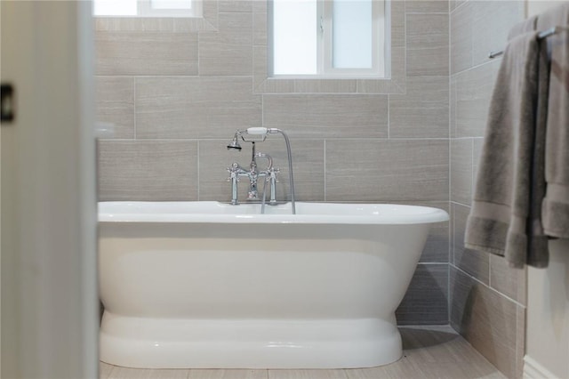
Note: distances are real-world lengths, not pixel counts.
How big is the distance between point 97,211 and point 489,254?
260 cm

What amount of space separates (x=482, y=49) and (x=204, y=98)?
1.39 m

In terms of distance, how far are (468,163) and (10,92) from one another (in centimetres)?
288

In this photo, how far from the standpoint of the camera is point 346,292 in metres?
2.53

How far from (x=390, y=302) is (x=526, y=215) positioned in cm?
95

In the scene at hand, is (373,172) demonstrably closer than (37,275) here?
No

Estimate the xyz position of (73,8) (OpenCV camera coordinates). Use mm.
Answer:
(-82, -70, 237)

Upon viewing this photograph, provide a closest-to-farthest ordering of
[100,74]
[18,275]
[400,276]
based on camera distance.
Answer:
1. [18,275]
2. [400,276]
3. [100,74]

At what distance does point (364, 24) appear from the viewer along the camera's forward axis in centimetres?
335

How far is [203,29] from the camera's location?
3.15m

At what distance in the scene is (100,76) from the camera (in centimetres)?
315

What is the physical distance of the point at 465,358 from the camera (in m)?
2.68

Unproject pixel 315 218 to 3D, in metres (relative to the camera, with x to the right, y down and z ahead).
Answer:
(0.12, 0.11, 2.40)

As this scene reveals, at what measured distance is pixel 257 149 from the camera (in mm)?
3176

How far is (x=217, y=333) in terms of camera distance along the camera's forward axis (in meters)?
2.57

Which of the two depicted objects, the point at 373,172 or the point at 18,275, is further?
the point at 373,172

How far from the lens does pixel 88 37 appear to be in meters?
0.25

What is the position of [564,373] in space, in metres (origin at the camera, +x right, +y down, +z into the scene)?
(0.91, 0.59, 1.97)

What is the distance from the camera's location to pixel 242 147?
10.4ft

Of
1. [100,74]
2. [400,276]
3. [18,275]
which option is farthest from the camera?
[100,74]

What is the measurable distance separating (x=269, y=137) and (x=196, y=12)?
0.78 meters

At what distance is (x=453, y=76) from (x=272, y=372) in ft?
5.76
